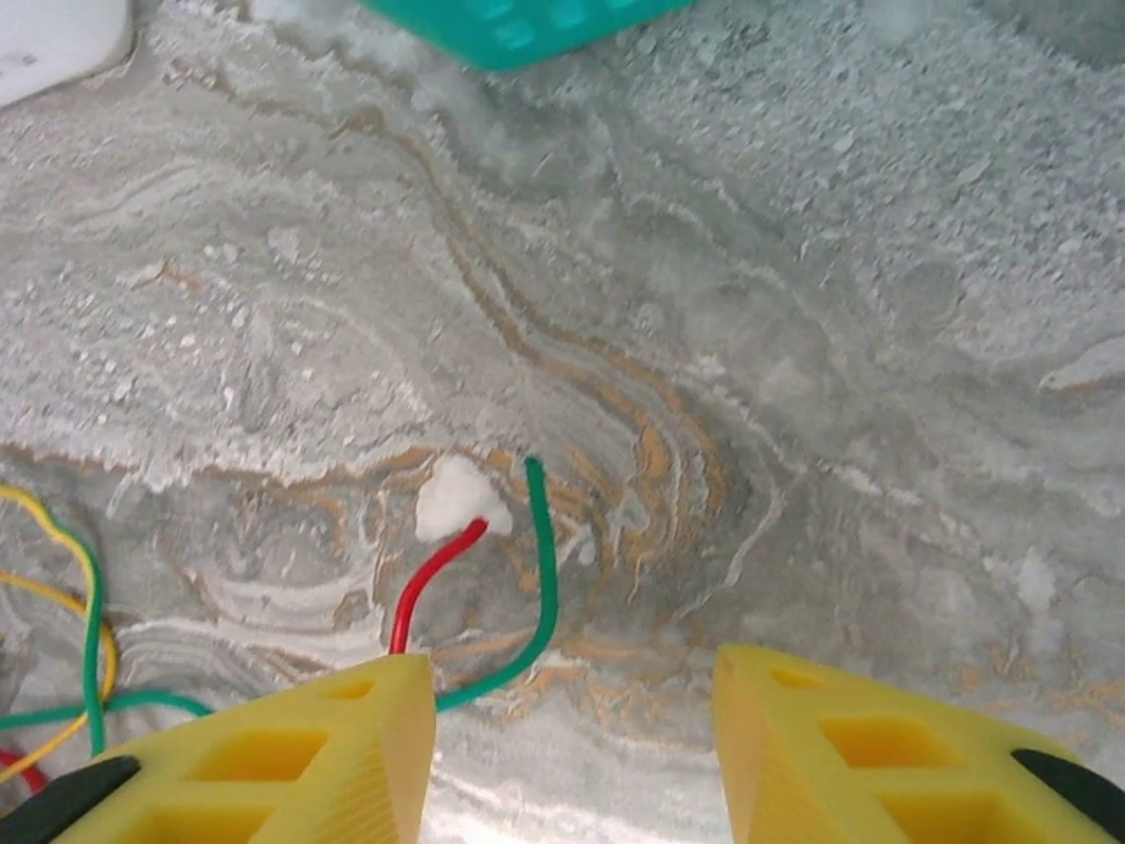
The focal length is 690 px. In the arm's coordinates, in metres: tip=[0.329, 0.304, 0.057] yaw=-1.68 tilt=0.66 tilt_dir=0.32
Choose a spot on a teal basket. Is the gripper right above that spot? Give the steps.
Teal basket: pixel (489, 34)
Spot straight below the gripper: (635, 637)
Error right in the picture ~ -0.021 m
Error up in the picture ~ 0.118 m
Picture right, in the arm's axes = (cos(yaw), sin(yaw)) = (cos(-1.68), sin(-1.68)) = (-0.109, -0.994)
Picture up, in the arm's axes = (-sin(yaw), cos(yaw)) = (0.994, -0.109)
Move = error right * picture right + error up * picture up = -0.021 * (-0.109, -0.994) + 0.118 * (0.994, -0.109) = (0.120, 0.008) m
Goal = tip + move = (0.329, 0.304) + (0.120, 0.008) = (0.449, 0.312) m
Distance to move = sqrt(0.120**2 + 0.008**2) = 0.120 m
Lined up (within 0.02 m)? 0.120 >= 0.02, so no
